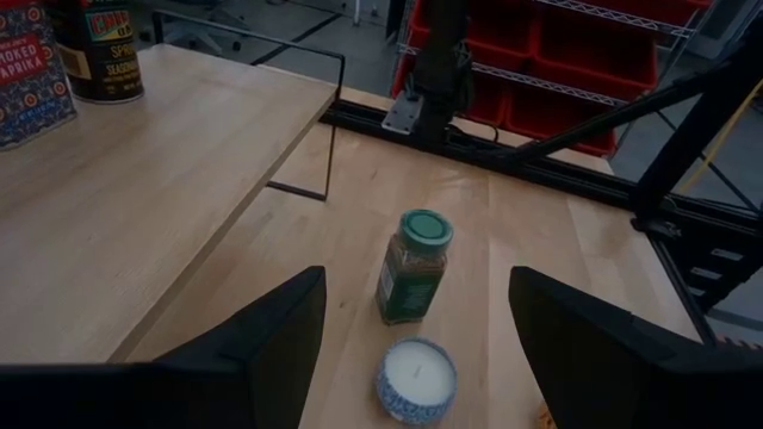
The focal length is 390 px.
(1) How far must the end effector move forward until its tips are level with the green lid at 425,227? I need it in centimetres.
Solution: 19.7 centimetres
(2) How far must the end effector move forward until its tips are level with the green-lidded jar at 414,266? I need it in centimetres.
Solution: 18.9 centimetres
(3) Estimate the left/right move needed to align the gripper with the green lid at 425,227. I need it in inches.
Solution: 0.9 inches right
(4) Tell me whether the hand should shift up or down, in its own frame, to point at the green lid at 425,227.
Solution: down
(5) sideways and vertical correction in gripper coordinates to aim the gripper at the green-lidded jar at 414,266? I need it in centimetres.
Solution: 1.4 centimetres right, 9.0 centimetres down
